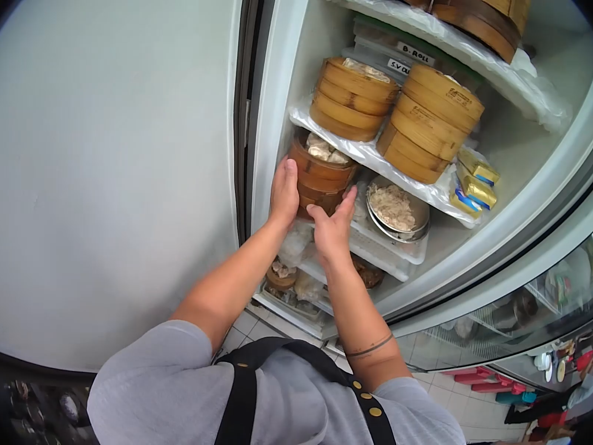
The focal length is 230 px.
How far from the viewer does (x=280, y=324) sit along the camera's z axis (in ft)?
4.308

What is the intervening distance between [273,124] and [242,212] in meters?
0.270

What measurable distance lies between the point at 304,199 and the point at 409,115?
0.900ft

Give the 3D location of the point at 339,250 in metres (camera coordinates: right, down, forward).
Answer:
(0.072, 0.047, 0.378)

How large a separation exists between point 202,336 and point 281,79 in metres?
0.416

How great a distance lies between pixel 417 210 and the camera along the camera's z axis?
0.488 m

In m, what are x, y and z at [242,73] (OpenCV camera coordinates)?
(-0.085, -0.233, 0.296)

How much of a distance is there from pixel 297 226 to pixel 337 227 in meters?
0.306

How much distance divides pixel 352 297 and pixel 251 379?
0.218 metres

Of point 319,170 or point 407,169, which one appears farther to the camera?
point 319,170

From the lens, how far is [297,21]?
0.247 m

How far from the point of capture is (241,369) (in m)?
0.245

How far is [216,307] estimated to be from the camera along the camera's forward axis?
0.357m

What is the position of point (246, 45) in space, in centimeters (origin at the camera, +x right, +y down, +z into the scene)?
(-7.3, -26.0, 25.5)

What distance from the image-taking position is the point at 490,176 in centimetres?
31.0

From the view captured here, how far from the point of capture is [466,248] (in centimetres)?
36.2

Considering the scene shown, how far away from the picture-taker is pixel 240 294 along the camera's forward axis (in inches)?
15.41

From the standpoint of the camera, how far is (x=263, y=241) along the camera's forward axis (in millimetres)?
428

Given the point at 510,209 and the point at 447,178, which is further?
the point at 447,178

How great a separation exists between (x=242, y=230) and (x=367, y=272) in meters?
0.430
